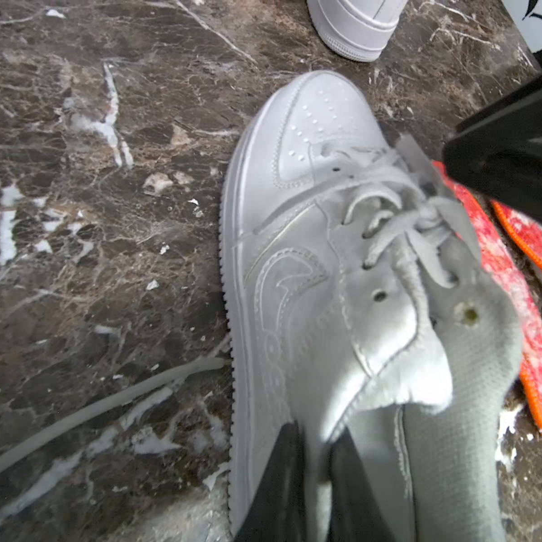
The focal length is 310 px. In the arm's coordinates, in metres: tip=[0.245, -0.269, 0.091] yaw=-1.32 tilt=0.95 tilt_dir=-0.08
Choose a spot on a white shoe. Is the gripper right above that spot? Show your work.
White shoe: pixel (305, 262)
Where the gripper would land: (247, 422)
Offset right in the picture ≈ 0.000 m
Offset up in the picture ≈ 0.055 m
Picture right, in the arm's axes = (cos(yaw), sin(yaw)) = (cos(-1.32), sin(-1.32)) = (0.248, -0.969)
Picture up, in the arm's axes = (-sin(yaw), cos(yaw)) = (0.969, 0.248)
Move = offset right · picture right + offset up · picture up = 0.000 · (0.248, -0.969) + 0.055 · (0.969, 0.248) = (0.053, 0.014) m
Target = tip + move = (0.245, -0.269) + (0.053, 0.014) = (0.298, -0.255) m
Length of the move = √(0.053² + 0.014²) = 0.055 m
Lined up (within 0.02 m)? 0.055 ≥ 0.02, so no
